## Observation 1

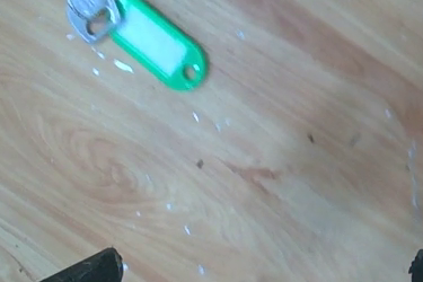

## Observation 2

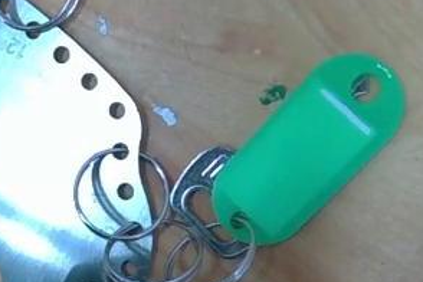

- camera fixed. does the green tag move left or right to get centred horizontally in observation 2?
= left
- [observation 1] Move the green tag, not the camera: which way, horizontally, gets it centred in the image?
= right
